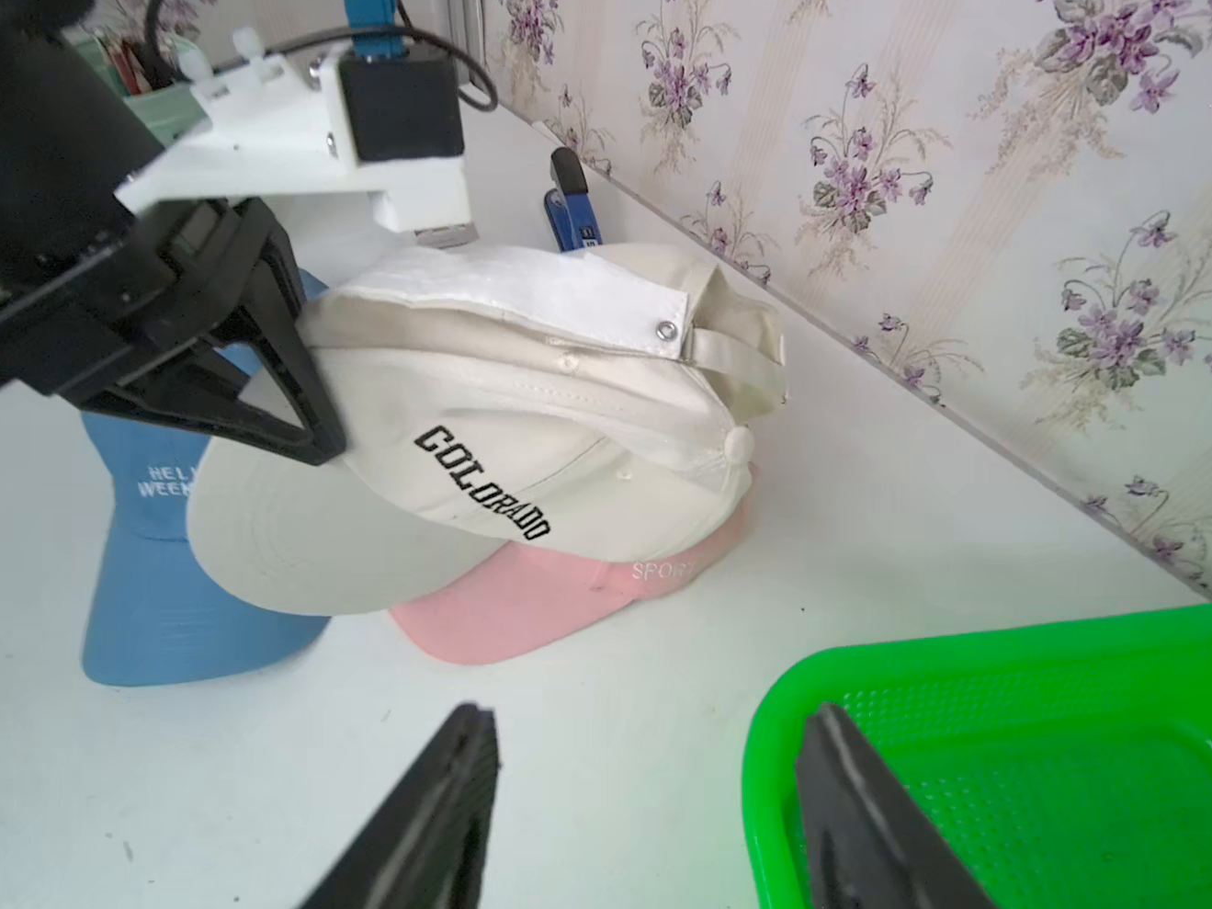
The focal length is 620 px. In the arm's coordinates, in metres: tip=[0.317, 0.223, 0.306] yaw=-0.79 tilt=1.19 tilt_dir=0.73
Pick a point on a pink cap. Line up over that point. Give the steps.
Pink cap: at (513, 622)
Going straight down, the gripper lands at: (574, 899)
Gap right in the picture ~ -0.047 m
Gap up in the picture ~ 0.126 m
Picture right, in the arm's axes = (cos(yaw), sin(yaw)) = (cos(-0.79), sin(-0.79)) = (0.704, -0.710)
Picture up, in the arm's axes = (-sin(yaw), cos(yaw)) = (0.710, 0.704)
Move = gap right * picture right + gap up * picture up = -0.047 * (0.704, -0.710) + 0.126 * (0.710, 0.704) = (0.056, 0.122) m
Goal = tip + move = (0.317, 0.223) + (0.056, 0.122) = (0.373, 0.345) m
Length of the move = sqrt(0.056**2 + 0.122**2) = 0.134 m
Lined up before the move (within 0.02 m)? 0.134 >= 0.02, so no
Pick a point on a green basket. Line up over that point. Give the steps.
Green basket: at (1036, 648)
Going straight down, the gripper lands at: (574, 899)
Gap right in the picture ~ 0.234 m
Gap up in the picture ~ 0.094 m
Picture right, in the arm's axes = (cos(yaw), sin(yaw)) = (cos(-0.79), sin(-0.79)) = (0.704, -0.710)
Picture up, in the arm's axes = (-sin(yaw), cos(yaw)) = (0.710, 0.704)
Move = gap right * picture right + gap up * picture up = 0.234 * (0.704, -0.710) + 0.094 * (0.710, 0.704) = (0.231, -0.100) m
Goal = tip + move = (0.317, 0.223) + (0.231, -0.100) = (0.548, 0.123) m
Length of the move = sqrt(0.231**2 + (-0.100)**2) = 0.252 m
Lined up before the move (within 0.02 m)? 0.252 >= 0.02, so no
